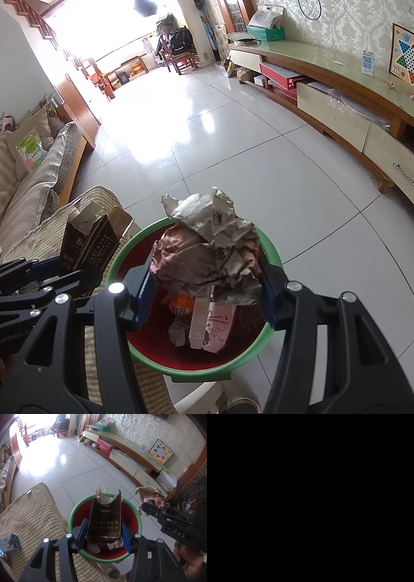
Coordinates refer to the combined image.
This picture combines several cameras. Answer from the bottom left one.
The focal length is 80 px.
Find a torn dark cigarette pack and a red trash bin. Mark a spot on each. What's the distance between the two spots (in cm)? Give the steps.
Torn dark cigarette pack: at (105, 517), depth ≈ 10.6 cm
Red trash bin: at (133, 517), depth ≈ 28.6 cm
Gap across the image ≈ 11.9 cm
Depth gap = 28.6 - 10.6 = 18.0 cm
Total distance = √(gap across the image² + depth gap²) = √(11.9² + 18.0²) = 21.6 cm
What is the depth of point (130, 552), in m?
0.062
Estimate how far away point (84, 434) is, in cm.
138.1
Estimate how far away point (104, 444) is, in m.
0.943
